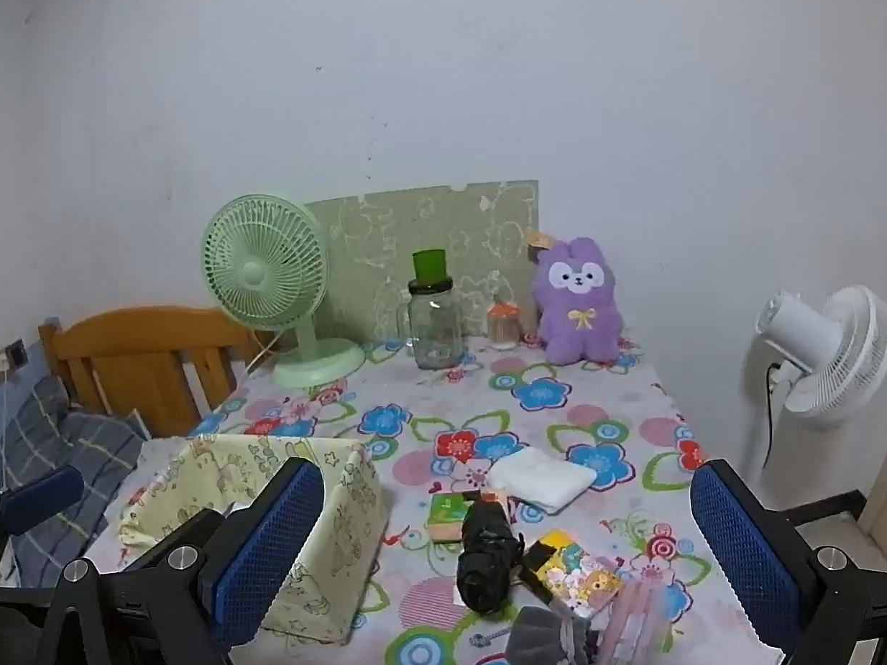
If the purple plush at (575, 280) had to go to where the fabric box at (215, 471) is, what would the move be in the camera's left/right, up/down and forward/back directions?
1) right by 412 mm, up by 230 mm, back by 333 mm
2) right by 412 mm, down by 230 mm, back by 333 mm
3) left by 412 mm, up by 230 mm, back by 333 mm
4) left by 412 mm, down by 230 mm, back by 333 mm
4)
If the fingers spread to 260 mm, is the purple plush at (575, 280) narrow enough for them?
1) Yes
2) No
1)
